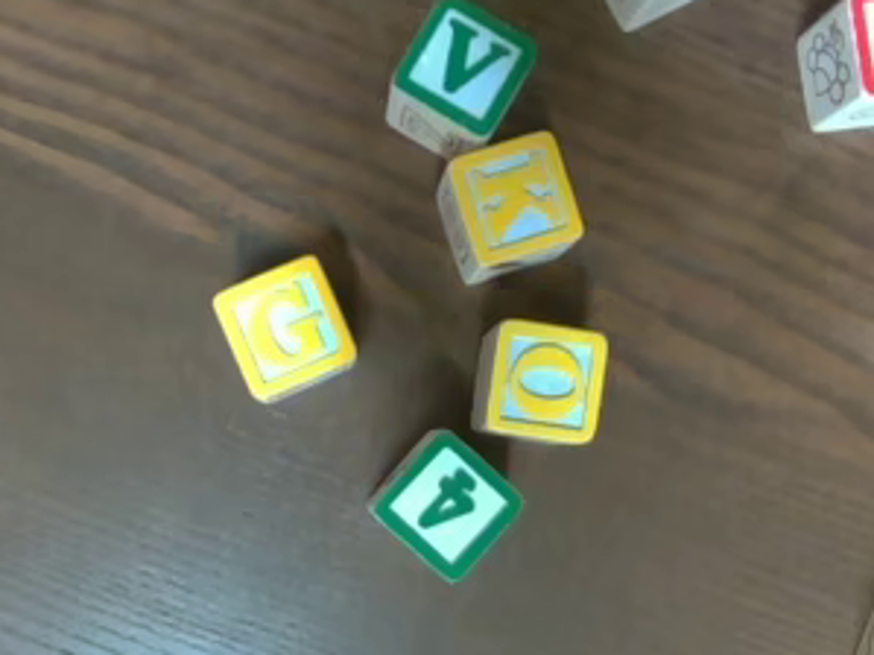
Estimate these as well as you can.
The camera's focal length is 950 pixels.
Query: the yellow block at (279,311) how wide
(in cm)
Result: Roughly 2.9 centimetres.
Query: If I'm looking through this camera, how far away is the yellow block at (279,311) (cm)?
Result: Roughly 24.9 centimetres.
